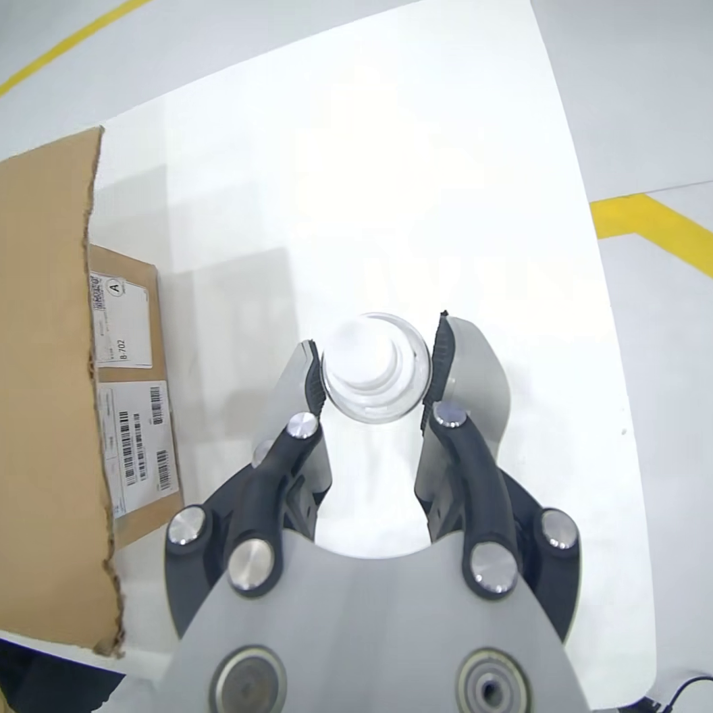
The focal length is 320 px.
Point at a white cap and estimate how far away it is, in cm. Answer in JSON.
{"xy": [375, 360], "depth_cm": 10.1}
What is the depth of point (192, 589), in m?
0.061
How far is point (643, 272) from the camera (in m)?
0.726
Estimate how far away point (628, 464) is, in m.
0.216
